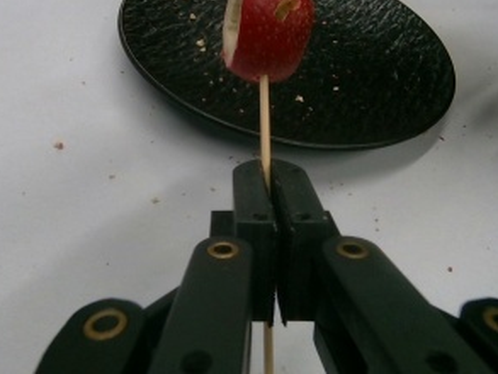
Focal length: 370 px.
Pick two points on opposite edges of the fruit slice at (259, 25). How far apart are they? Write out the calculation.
Real size ≈ 2.5 cm
Edges: (223, 25), (311, 25)
Size in pixels = 311 - 223 = 88 px
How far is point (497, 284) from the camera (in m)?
0.16
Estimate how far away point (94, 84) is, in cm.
20.8
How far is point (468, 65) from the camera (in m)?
0.27
